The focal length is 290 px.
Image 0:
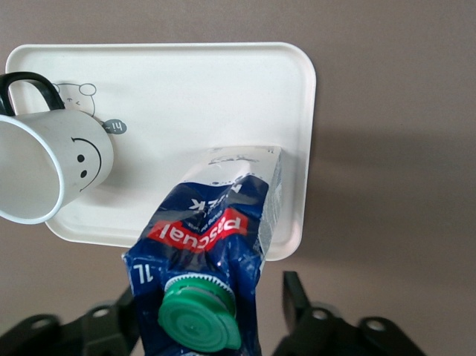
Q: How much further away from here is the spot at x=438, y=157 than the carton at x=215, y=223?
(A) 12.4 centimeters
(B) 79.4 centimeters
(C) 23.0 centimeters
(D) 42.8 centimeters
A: A
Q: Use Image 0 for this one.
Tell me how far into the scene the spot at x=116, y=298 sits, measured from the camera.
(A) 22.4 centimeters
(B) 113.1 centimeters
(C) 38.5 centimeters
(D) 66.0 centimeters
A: C
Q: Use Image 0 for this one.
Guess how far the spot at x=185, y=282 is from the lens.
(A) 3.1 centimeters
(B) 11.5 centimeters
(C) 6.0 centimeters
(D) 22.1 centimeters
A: B
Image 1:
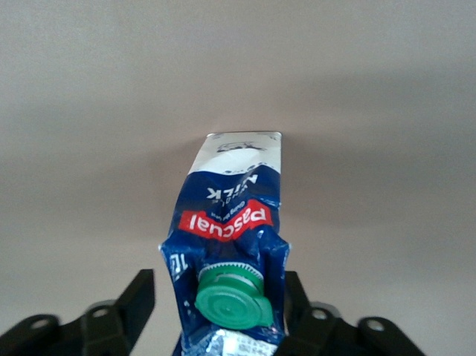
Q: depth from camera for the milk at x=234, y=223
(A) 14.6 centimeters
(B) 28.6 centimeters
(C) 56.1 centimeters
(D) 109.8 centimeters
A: A
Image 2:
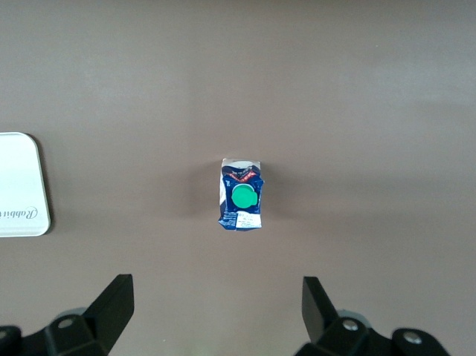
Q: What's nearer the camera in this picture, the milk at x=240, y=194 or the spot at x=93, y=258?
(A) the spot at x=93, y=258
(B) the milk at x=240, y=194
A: B
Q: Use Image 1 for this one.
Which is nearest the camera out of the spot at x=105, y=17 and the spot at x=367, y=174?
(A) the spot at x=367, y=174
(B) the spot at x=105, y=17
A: B
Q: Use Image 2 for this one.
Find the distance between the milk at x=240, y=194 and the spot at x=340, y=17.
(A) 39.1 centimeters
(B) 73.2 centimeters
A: A
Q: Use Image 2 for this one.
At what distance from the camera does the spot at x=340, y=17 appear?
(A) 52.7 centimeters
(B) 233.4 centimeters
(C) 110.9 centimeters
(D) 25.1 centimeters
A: A
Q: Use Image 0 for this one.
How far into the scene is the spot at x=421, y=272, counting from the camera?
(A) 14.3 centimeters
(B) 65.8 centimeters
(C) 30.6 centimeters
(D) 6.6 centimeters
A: C
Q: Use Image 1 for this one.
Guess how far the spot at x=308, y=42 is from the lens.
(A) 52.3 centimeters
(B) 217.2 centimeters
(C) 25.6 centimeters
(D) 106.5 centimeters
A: C
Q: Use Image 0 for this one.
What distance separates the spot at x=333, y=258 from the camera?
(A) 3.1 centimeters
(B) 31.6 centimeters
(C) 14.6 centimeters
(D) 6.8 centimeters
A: B
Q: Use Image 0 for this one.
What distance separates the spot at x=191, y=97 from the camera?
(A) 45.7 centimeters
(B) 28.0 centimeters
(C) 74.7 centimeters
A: B
